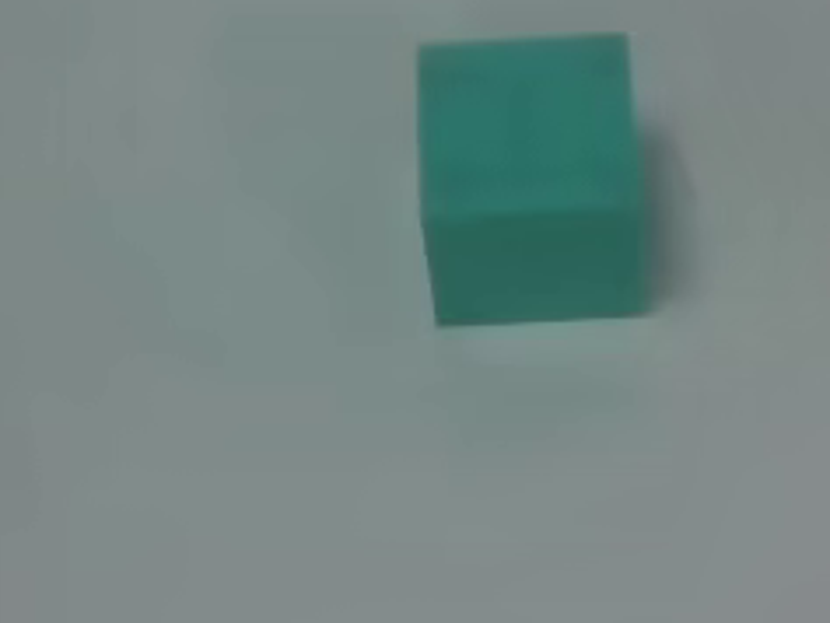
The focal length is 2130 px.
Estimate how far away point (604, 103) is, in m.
0.399
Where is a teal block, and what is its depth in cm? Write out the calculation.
Location: (530, 159)
Opposite edges: (524, 39), (540, 318)
Size in the image = √((540 - 524)² + (318 - 39)²) = 279 px
Actual size ≈ 5.4 cm
Depth = focal length × actual size / size in the image = 2130 × 5.4 / 279 = 41.2 cm
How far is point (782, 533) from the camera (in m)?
0.382
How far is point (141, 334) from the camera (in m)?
0.427
